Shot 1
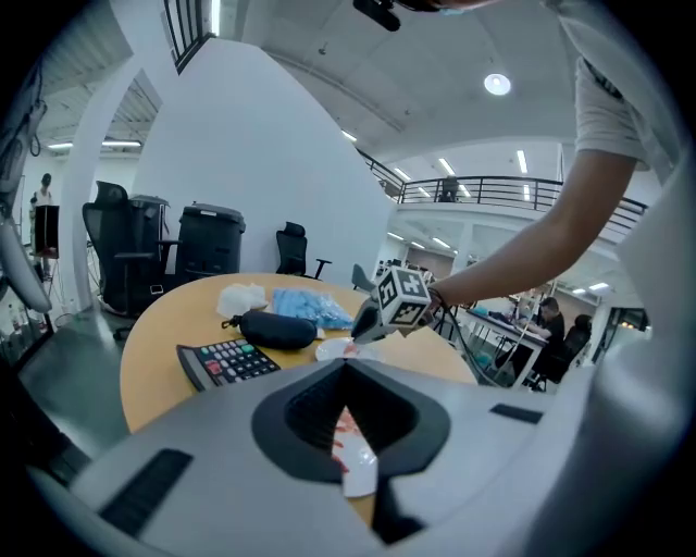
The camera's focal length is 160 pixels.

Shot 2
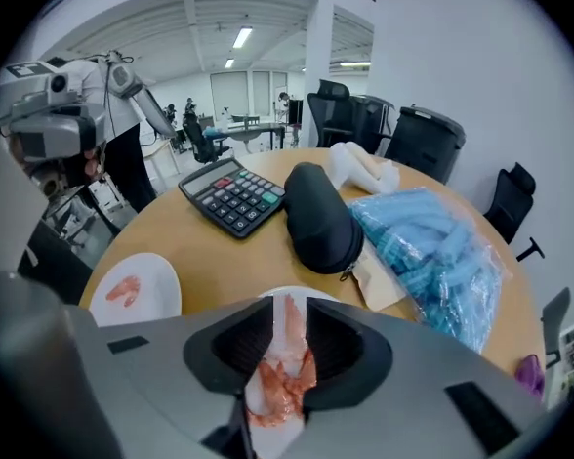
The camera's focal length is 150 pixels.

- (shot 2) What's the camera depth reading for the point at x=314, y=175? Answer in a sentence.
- It's roughly 0.17 m from the lens.
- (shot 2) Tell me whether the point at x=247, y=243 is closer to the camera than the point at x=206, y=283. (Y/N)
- N
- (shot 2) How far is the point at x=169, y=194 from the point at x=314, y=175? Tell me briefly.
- Just about 0.29 m.
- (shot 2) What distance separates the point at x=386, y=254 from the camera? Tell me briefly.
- Estimated at 0.14 m.
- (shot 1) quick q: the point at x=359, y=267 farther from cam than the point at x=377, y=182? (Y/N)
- N
